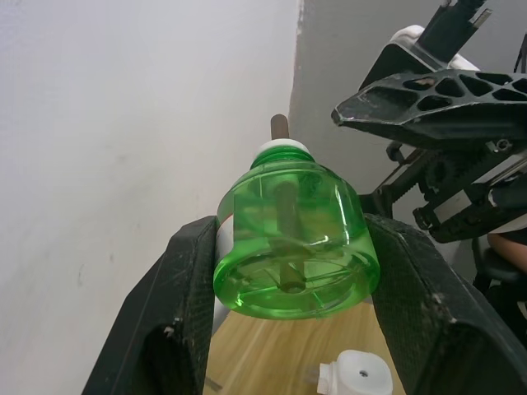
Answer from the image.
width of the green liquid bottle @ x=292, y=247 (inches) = 1.5
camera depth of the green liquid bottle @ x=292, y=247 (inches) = 2.8
